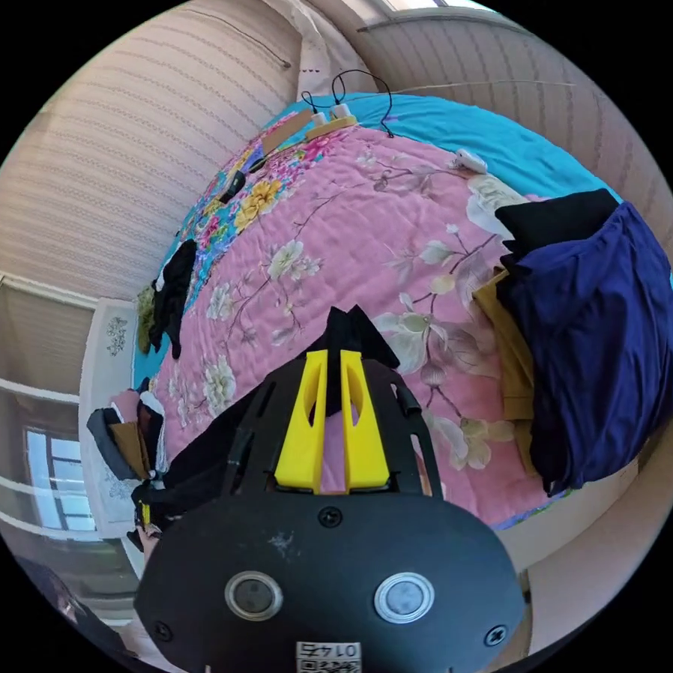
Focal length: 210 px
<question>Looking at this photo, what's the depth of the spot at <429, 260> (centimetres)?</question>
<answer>It's 27.3 cm away.</answer>
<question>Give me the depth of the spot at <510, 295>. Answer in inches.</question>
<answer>Its depth is about 6.1 in.</answer>
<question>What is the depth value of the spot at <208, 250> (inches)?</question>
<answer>29.1 in.</answer>
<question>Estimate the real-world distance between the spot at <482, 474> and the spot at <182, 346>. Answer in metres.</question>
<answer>They're about 0.902 m apart.</answer>
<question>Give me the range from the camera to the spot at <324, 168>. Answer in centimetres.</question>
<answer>Maybe 46.1 cm.</answer>
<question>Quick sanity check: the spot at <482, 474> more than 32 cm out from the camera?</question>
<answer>no</answer>
